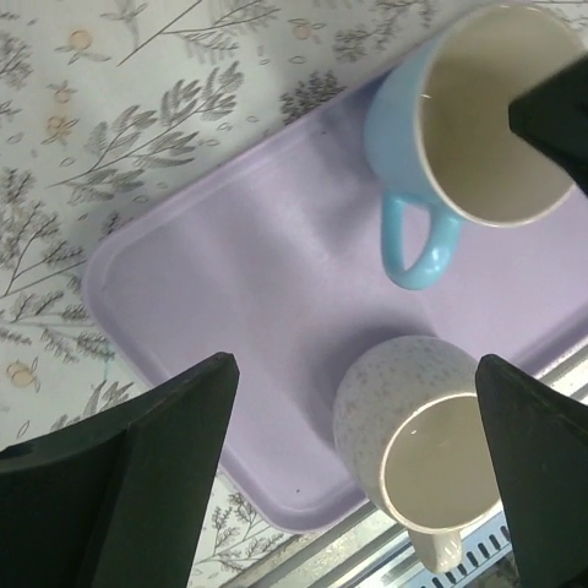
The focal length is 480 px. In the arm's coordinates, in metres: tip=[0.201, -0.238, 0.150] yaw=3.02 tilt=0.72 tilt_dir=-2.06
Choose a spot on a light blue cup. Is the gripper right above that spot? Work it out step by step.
Light blue cup: at (486, 116)
Going straight down, the gripper lands at: (286, 284)
Offset right in the picture ≈ 0.093 m
Offset up in the picture ≈ 0.089 m
Picture right, in the arm's axes = (cos(yaw), sin(yaw)) = (cos(3.02), sin(3.02)) = (-0.993, 0.121)
Picture up, in the arm's axes = (-sin(yaw), cos(yaw)) = (-0.121, -0.993)
Move = offset right · picture right + offset up · picture up = 0.093 · (-0.993, 0.121) + 0.089 · (-0.121, -0.993) = (-0.103, -0.077) m
Goal = tip + move = (0.201, -0.238) + (-0.103, -0.077) = (0.098, -0.315) m
Distance to move = √((-0.103)² + (-0.077)²) = 0.129 m
Lined up (within 0.02 m)? 0.129 ≥ 0.02, so no
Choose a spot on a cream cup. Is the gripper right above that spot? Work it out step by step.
Cream cup: at (425, 441)
Going straight down, the gripper lands at: (286, 284)
Offset right in the picture ≈ 0.076 m
Offset up in the picture ≈ -0.095 m
Picture right, in the arm's axes = (cos(yaw), sin(yaw)) = (cos(3.02), sin(3.02)) = (-0.993, 0.121)
Picture up, in the arm's axes = (-sin(yaw), cos(yaw)) = (-0.121, -0.993)
Move = offset right · picture right + offset up · picture up = 0.076 · (-0.993, 0.121) + (-0.095) · (-0.121, -0.993) = (-0.064, 0.104) m
Goal = tip + move = (0.201, -0.238) + (-0.064, 0.104) = (0.137, -0.134) m
Distance to move = √((-0.064)² + 0.104²) = 0.122 m
Lined up (within 0.02 m)? 0.122 ≥ 0.02, so no
